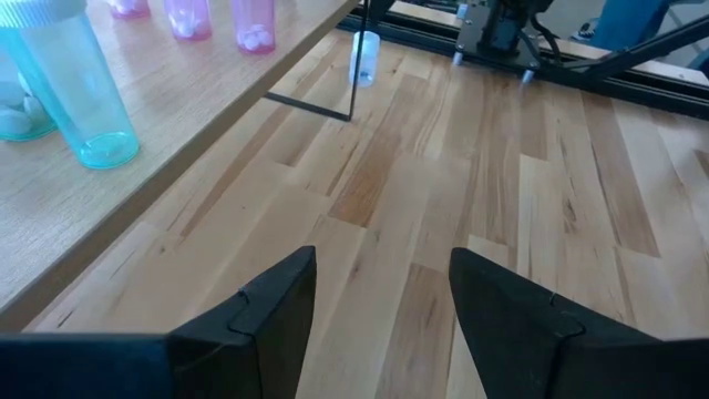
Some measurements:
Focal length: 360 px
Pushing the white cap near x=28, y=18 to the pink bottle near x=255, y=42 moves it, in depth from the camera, farther
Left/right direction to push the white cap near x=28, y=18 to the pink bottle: right.
